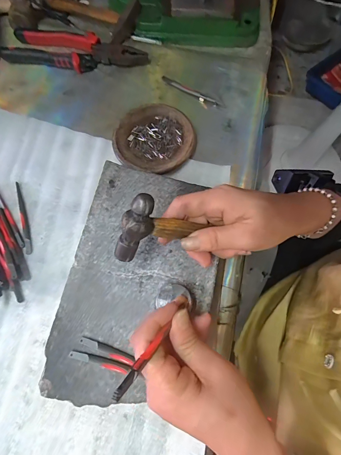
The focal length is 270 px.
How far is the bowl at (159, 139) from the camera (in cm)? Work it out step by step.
Edges: (112, 139), (196, 139)
Physical size across the view ≈ 12.1 cm
Apparent size = 196 - 112 = 84 px
Depth = focal length * physical size / apparent size = 270 * 12.1 / 84 = 38.9 cm
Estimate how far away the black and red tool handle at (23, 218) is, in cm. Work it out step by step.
Edges: (18, 182), (28, 254)
Physical size across the view ≈ 9.6 cm
Apparent size = sqrt((28 - 18)^2 + (254 - 182)^2) = 73 px
Depth = focal length * physical size / apparent size = 270 * 9.6 / 73 = 35.5 cm
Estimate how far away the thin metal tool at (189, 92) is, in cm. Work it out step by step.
Edges: (162, 79), (222, 106)
Physical size across the view ≈ 10.3 cm
Apparent size = sqrt((222 - 162)^2 + (106 - 79)^2) = 66 px
Depth = focal length * physical size / apparent size = 270 * 10.3 / 66 = 42.1 cm
